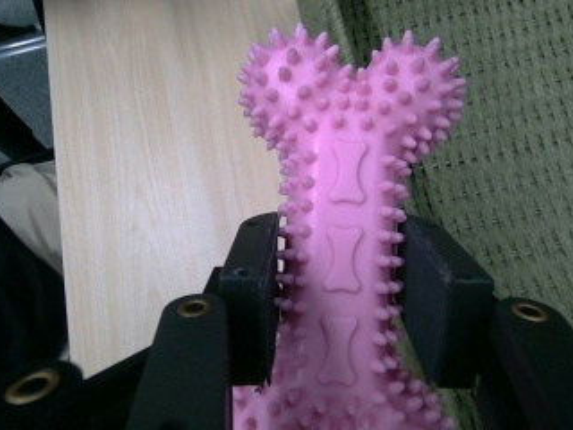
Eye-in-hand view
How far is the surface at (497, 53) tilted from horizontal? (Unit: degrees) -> 0°
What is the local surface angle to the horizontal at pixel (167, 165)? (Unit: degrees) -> 0°
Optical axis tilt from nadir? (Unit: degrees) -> 17°
